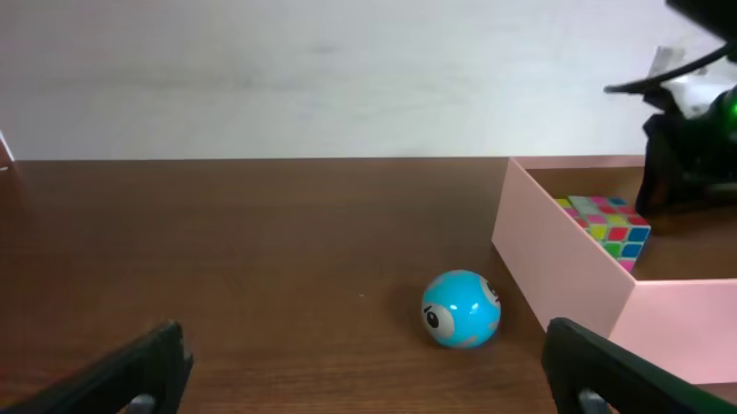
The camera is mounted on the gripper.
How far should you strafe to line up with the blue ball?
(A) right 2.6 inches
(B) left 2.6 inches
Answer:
A
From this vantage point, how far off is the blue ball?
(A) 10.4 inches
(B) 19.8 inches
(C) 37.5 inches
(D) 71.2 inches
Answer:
A
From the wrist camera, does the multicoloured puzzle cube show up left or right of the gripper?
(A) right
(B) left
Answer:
A
